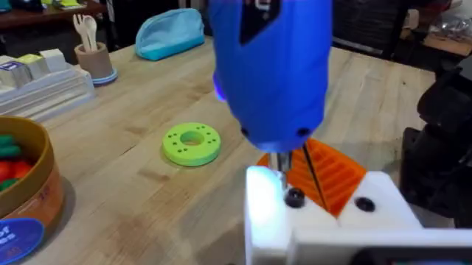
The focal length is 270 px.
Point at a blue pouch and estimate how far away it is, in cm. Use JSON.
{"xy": [170, 33], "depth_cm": 69.3}
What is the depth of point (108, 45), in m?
2.69
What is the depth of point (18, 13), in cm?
120.0
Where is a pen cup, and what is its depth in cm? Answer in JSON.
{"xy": [94, 61], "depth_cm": 52.8}
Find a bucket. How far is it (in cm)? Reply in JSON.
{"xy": [33, 183], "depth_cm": 24.1}
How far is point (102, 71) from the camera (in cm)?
54.7
